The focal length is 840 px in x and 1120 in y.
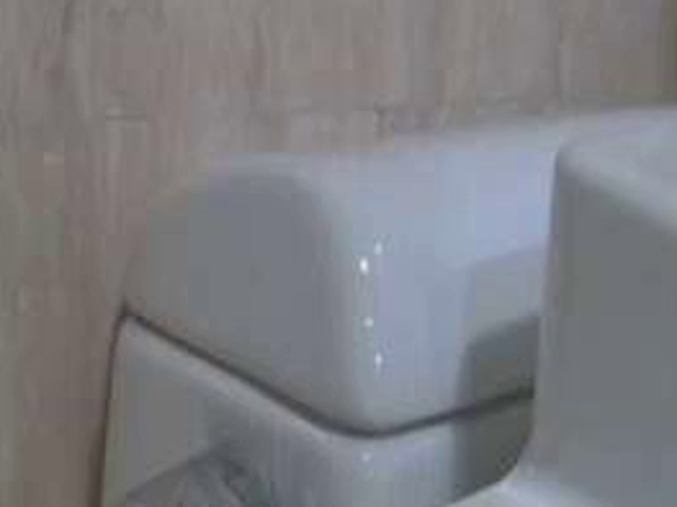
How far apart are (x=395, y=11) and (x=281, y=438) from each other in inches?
11.65

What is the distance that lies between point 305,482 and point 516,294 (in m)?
0.093

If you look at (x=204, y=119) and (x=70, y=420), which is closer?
(x=70, y=420)

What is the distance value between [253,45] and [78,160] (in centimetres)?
11.5

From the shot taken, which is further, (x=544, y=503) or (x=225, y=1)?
(x=225, y=1)

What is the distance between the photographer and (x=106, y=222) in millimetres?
390

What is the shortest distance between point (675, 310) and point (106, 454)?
243 millimetres

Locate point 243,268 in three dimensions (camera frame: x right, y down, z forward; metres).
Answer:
(-0.036, 0.004, 0.306)

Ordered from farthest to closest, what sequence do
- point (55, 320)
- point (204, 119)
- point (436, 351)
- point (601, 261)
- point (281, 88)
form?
1. point (281, 88)
2. point (204, 119)
3. point (55, 320)
4. point (436, 351)
5. point (601, 261)

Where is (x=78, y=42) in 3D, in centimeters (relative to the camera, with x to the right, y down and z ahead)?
(-12.0, -7.4, 37.4)

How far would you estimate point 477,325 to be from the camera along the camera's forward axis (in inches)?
11.65

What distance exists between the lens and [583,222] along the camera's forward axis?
244mm

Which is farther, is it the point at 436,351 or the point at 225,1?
the point at 225,1

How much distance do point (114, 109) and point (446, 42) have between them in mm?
251

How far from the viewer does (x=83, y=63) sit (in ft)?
1.234

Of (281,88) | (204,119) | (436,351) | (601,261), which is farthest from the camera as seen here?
(281,88)

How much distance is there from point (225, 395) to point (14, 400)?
11.8 cm

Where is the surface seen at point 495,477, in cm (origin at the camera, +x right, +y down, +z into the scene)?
(5.1, 5.7, 30.0)

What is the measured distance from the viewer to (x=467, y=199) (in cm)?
31.1

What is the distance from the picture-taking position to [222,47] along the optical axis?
17.13 inches

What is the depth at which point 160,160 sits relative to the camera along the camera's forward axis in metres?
0.411

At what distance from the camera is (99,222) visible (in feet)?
1.271

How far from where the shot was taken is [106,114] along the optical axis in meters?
0.387
